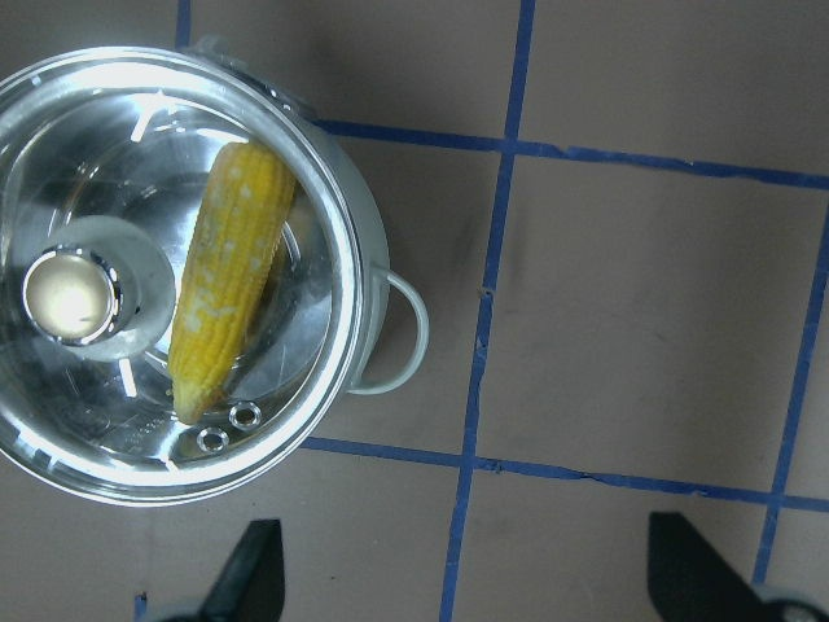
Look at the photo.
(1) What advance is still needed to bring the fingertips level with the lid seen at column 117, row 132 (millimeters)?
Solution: The lid seen at column 117, row 132: 214mm.
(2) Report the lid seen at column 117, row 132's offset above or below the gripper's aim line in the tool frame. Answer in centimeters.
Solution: Shift 14.6cm up.
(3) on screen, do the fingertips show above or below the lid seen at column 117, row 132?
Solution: In the picture, the fingertips are below the lid seen at column 117, row 132.
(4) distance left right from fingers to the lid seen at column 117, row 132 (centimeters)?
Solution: 19.3cm to the left, roughly.
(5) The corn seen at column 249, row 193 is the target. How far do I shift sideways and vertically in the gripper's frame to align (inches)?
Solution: It's 4.3in to the left and 4.3in up.
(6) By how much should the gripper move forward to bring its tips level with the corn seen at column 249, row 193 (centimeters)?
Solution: Still 19.7cm.
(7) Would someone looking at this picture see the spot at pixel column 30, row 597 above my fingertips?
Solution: No.
